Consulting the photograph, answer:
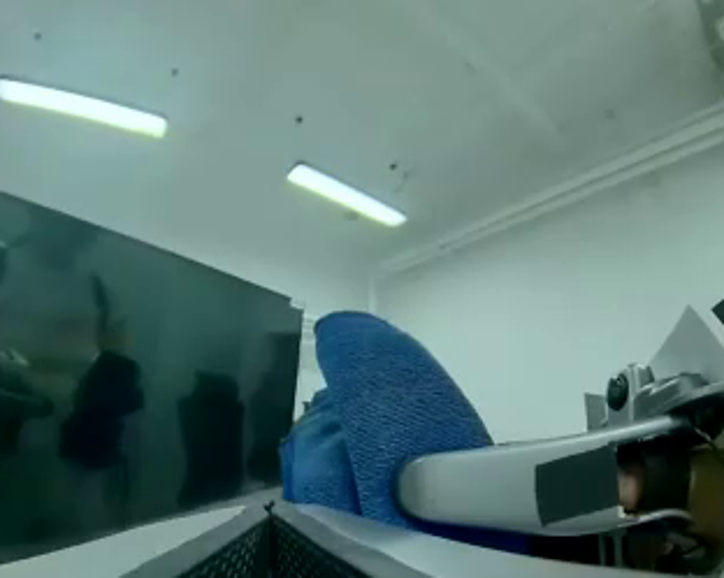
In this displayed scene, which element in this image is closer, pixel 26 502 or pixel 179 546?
pixel 179 546

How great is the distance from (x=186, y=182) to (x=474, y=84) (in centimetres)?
269.8

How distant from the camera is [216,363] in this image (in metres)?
0.324

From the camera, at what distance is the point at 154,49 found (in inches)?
77.93

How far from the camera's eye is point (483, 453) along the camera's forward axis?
0.114m

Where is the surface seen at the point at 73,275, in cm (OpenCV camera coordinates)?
(-22.5, -1.7, 21.7)

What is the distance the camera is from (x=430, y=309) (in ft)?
12.980

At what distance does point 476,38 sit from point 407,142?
1.084 meters

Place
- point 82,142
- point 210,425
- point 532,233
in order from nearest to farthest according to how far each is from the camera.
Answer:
point 210,425, point 82,142, point 532,233

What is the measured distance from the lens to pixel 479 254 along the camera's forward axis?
3708mm

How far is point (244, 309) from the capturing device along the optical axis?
1.206ft

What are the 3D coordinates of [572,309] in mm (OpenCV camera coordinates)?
(1806, 143, 2983)

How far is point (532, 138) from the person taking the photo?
10.252ft

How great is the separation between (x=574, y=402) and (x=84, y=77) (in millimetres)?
4638

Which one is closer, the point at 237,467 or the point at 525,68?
the point at 237,467

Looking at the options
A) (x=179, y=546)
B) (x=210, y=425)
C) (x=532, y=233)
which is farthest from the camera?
(x=532, y=233)

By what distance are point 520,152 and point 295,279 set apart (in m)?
2.603

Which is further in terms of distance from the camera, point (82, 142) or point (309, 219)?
point (309, 219)

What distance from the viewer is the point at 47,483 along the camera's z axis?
167mm

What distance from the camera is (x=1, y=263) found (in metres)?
0.169

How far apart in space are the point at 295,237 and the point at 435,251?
5.081 ft

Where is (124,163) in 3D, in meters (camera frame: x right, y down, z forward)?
(-2.171, -1.281, 2.773)

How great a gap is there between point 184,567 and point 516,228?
382.0cm
